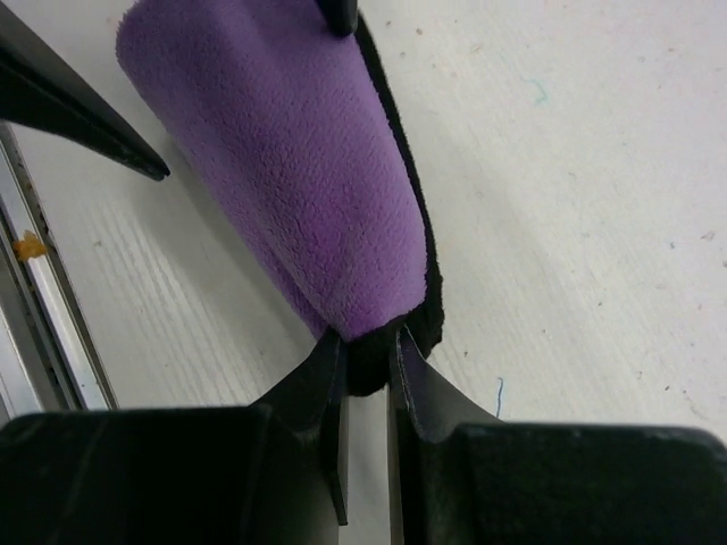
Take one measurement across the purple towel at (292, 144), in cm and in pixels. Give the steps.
True size ≈ 6.3 cm
Edges: (217, 198), (374, 86)
Size in pixels = √((374 − 217)² + (198 − 86)²) = 193 px
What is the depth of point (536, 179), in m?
0.207
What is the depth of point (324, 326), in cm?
13.5
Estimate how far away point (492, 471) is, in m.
0.032
